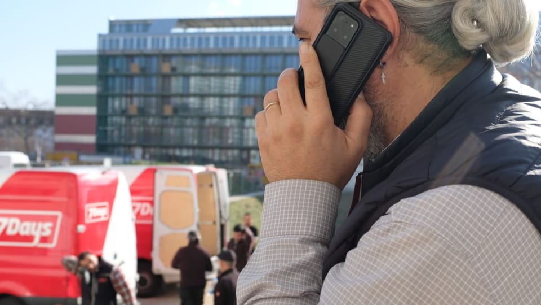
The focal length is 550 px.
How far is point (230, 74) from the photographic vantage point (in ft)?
177

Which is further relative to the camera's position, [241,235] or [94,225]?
[241,235]

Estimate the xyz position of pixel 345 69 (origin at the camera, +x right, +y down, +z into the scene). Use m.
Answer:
(0.14, -0.16, 1.04)

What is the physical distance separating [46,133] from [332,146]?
2675 inches

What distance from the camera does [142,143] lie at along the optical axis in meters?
57.1

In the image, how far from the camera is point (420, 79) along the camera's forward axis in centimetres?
102

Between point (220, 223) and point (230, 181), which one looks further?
point (230, 181)

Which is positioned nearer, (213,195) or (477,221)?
(477,221)

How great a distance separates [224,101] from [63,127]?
18.4m

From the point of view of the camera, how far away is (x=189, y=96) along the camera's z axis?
5519 cm

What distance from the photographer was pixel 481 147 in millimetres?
812

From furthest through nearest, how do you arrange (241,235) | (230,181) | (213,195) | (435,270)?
(230,181)
(213,195)
(241,235)
(435,270)

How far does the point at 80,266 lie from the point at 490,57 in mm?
6671

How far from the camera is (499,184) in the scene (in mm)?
768

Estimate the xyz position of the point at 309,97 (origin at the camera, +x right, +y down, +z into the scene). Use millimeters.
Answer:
(71, -100, 1014)

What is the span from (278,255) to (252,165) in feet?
155

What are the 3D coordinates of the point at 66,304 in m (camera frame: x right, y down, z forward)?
(-2.60, 1.93, 7.07)

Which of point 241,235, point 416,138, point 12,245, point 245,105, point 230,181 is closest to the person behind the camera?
point 416,138

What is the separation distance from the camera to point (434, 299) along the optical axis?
74cm

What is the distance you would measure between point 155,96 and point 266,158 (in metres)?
56.7

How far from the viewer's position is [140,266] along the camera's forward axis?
11055mm

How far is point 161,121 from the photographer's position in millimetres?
56688

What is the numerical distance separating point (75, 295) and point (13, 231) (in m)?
1.18
